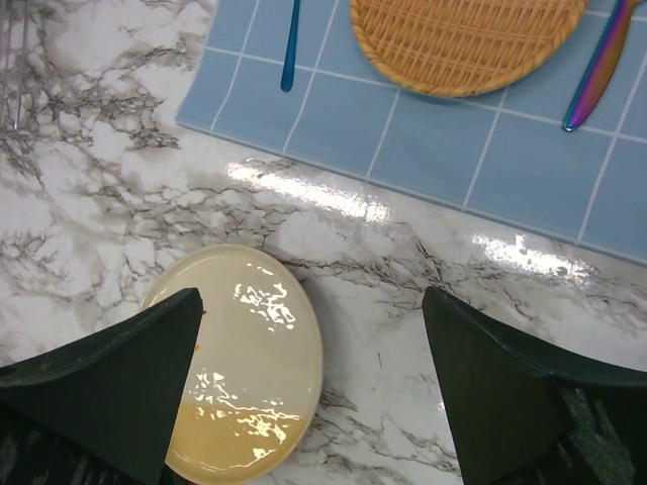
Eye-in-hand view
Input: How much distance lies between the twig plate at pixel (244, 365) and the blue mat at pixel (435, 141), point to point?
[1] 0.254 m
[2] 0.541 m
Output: [1] 0.254 m
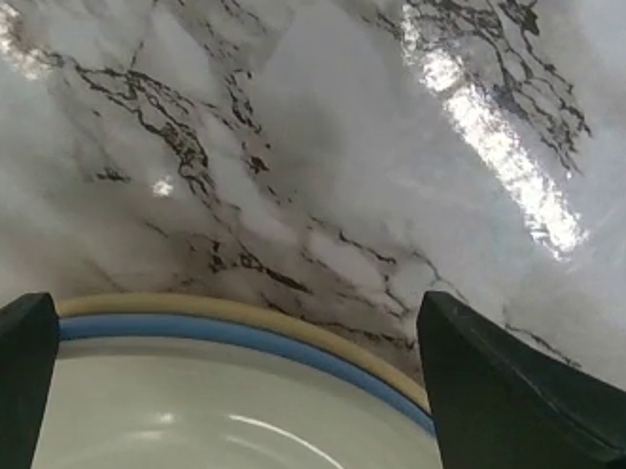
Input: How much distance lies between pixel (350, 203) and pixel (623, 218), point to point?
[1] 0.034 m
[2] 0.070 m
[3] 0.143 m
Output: [2] 0.070 m
